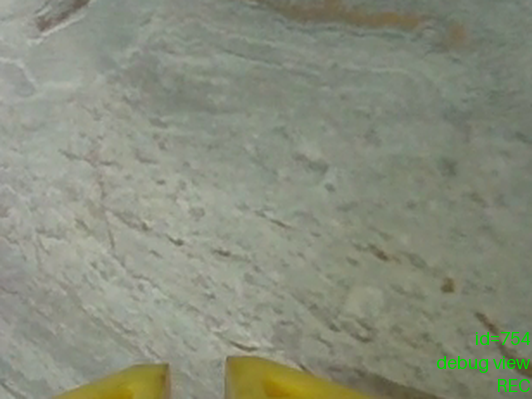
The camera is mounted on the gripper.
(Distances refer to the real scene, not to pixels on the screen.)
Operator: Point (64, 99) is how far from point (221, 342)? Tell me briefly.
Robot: My estimate is 53 mm.
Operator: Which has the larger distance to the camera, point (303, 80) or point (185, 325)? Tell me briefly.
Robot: I'd go with point (185, 325).
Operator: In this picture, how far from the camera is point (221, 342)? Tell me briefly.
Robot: The depth is 119 mm.
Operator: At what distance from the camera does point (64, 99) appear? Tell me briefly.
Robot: Depth: 124 mm.
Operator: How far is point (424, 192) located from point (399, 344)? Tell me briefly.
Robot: Roughly 23 mm.
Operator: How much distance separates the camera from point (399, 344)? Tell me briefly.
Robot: Close to 95 mm.
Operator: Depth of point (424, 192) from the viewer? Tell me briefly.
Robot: I'd estimate 85 mm.
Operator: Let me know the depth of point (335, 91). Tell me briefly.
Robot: It's 87 mm away.
